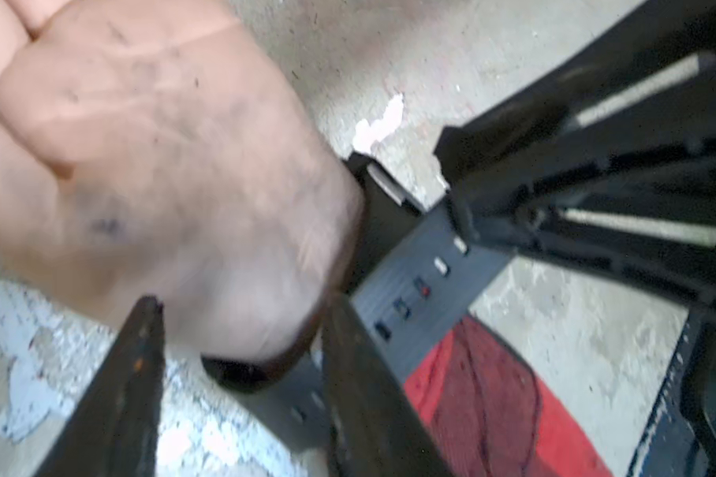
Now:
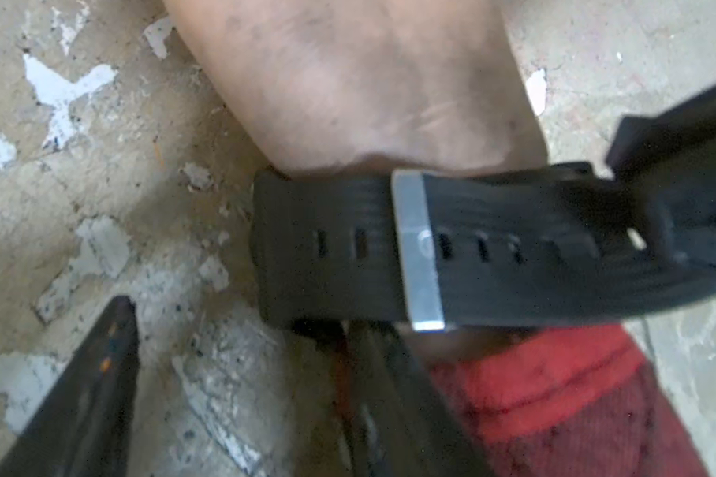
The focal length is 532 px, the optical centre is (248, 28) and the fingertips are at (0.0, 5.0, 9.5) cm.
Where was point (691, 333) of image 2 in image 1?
[493, 294]
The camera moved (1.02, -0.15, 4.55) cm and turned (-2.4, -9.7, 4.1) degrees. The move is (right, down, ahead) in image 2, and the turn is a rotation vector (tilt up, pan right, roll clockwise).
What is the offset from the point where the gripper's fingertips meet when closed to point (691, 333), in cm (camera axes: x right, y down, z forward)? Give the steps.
Match in image 1: (493, 294)
Lens distortion: small
Without the rotation = (493, 294) rotated by (2.4, 9.7, -4.1) degrees = (626, 269)
Shift in x = 626 − 691 = -65 px
Pixels from centre = 626 − 248 = 378 px
Depth = (focal length × move right − pixels from centre × move ahead) ÷ shift = (532 × 1.02 − 378 × 4.55) ÷ (-65) = (542.64 − 1719.9) ÷ (-65) = -1177.26 ÷ (-65) = 18.1 cm
Right of the camera ≈ 15.1 cm
Down from the camera ≈ 9.7 cm
From the fingertips = (right, down, depth) − fingertips = (15.1, 9.7, 18.1) − (0.0, 5.0, 9.5) = (15.1, 4.7, 8.6) cm
Would closing now pinch that exact spot? no
